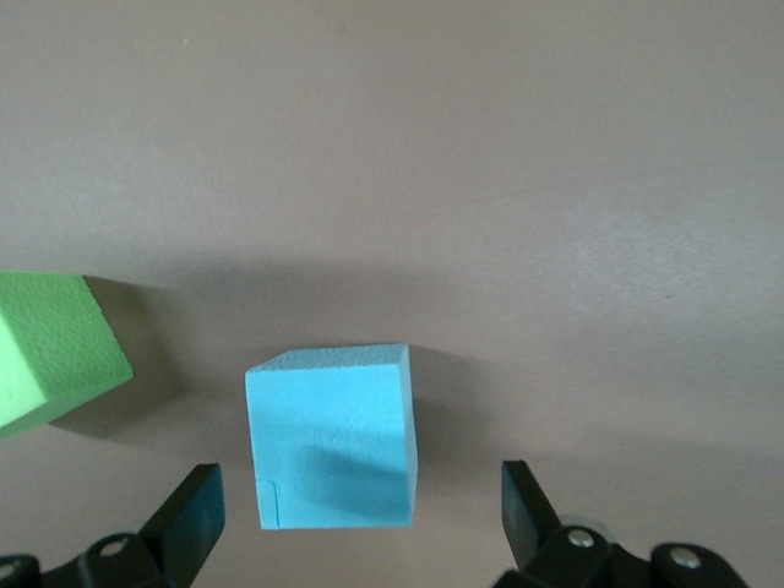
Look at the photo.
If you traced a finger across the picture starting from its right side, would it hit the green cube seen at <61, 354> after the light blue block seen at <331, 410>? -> yes
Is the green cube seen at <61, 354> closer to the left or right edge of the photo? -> left
